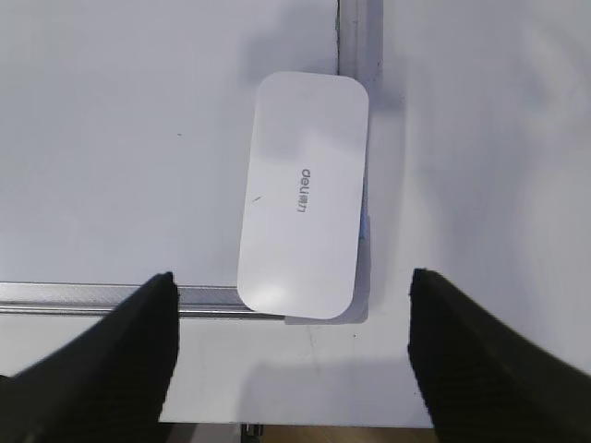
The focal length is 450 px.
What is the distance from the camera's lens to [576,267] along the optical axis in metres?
0.284

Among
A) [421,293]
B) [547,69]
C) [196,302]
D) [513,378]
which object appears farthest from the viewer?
[547,69]

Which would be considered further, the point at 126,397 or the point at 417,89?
the point at 417,89

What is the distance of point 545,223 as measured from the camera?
0.285 metres

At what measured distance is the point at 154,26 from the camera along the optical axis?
276 millimetres

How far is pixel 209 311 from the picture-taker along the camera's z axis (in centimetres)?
26.3

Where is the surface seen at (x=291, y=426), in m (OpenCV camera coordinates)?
(-0.004, 0.134, 0.274)

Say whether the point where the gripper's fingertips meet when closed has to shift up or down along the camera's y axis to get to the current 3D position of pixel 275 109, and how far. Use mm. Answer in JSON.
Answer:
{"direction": "up", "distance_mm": 77}

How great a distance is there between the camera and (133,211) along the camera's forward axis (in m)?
0.268

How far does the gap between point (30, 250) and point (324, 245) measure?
171 millimetres

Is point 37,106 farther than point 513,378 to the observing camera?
Yes

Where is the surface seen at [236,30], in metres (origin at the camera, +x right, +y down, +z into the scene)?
(-0.037, -0.106, 0.277)

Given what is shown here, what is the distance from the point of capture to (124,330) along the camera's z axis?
0.287ft

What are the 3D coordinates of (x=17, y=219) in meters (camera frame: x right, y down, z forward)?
(-0.163, 0.009, 0.266)

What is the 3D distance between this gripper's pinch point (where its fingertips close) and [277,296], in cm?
11.8

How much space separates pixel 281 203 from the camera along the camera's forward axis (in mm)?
236

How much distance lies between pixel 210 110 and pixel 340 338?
159 millimetres

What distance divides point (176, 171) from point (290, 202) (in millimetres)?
79

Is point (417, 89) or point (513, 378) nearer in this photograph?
point (513, 378)

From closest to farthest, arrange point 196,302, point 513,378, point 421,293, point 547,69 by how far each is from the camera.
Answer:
point 513,378 → point 421,293 → point 196,302 → point 547,69

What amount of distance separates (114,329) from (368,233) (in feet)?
0.665

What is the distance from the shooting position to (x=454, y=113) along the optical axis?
0.939ft

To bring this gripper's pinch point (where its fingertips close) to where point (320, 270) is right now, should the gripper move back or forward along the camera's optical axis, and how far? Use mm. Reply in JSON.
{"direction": "forward", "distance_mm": 115}

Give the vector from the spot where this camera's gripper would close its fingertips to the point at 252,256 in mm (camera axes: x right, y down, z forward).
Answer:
(-22, 2, 115)

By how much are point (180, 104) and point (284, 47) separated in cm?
7.2

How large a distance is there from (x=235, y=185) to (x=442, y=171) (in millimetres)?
129

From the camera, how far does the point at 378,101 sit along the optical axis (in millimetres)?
285
